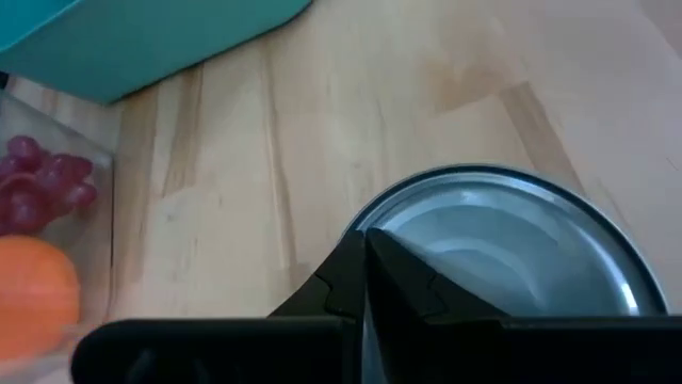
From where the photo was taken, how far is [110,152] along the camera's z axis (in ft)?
0.781

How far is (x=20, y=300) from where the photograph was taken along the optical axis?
0.581ft

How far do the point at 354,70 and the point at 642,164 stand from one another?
117 millimetres

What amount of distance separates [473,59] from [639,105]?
59 millimetres

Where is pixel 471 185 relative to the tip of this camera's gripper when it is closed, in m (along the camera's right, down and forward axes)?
(0.035, -0.020, 0.009)

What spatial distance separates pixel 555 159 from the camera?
118 mm

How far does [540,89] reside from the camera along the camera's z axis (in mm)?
127

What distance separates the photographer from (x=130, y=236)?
0.200 m

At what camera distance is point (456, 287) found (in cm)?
7.0

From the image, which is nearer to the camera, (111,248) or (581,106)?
(581,106)

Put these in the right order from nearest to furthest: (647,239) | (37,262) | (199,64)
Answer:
(647,239), (37,262), (199,64)

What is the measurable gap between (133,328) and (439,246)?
100mm

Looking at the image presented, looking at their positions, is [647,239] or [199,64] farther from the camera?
[199,64]

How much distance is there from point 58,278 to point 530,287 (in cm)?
23.3

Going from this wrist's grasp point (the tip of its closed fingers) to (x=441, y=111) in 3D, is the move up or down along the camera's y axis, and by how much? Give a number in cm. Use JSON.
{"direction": "up", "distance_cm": 5.0}

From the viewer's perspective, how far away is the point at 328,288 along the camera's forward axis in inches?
2.70

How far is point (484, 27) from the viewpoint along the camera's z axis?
0.477 ft

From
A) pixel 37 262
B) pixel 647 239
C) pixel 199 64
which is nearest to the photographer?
pixel 647 239

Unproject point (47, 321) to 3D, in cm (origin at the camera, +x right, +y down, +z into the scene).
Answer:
(-15.7, 7.1, 18.6)

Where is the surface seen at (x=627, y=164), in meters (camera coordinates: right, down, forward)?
(0.091, -0.008, 0.108)

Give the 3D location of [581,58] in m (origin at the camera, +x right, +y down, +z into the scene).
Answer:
(0.088, -0.048, 0.125)

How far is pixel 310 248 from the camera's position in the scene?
0.483ft

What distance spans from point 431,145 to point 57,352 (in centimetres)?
22.8

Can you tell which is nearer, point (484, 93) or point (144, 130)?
point (484, 93)

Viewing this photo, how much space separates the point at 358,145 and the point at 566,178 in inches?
3.11

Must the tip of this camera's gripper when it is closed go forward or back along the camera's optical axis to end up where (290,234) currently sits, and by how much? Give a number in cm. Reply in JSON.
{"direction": "forward", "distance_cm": 4.5}

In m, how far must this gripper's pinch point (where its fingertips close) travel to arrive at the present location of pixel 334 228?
0.038
